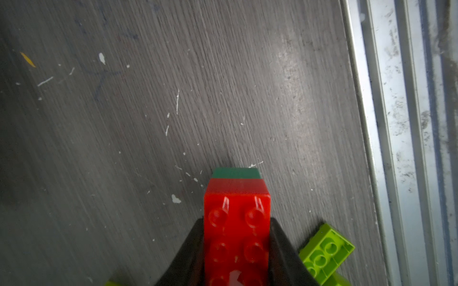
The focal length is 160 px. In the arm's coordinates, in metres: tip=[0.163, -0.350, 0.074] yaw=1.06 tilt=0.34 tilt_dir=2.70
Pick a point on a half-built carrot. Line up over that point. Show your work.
Half-built carrot: pixel (236, 198)
Spot straight below the gripper: (233, 228)
Offset right in the picture ≈ 0.001 m
Offset up in the picture ≈ 0.028 m
Picture right, in the arm's axes = (cos(yaw), sin(yaw)) = (cos(1.06), sin(1.06)) = (0.489, 0.872)
Picture up, in the arm's axes = (-sin(yaw), cos(yaw)) = (-0.872, 0.489)
Move = offset right · picture right + offset up · picture up = 0.001 · (0.489, 0.872) + 0.028 · (-0.872, 0.489) = (-0.024, 0.015) m
Goal = tip + move = (0.163, -0.350) + (-0.024, 0.015) = (0.139, -0.335) m
Distance to move = √((-0.024)² + 0.015²) = 0.028 m
Already lined up (within 0.02 m)? 0.028 ≥ 0.02, so no
